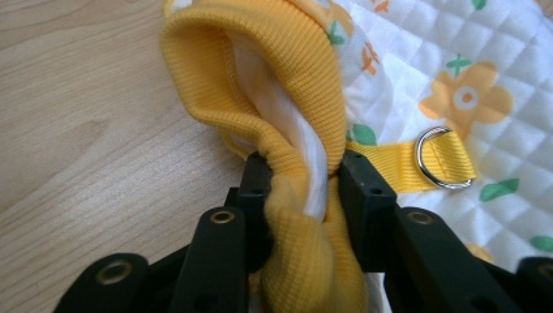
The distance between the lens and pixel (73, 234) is 10.0 centimeters.
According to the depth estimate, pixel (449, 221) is 10.1 centimeters from the camera.
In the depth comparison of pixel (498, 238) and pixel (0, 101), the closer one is pixel (498, 238).
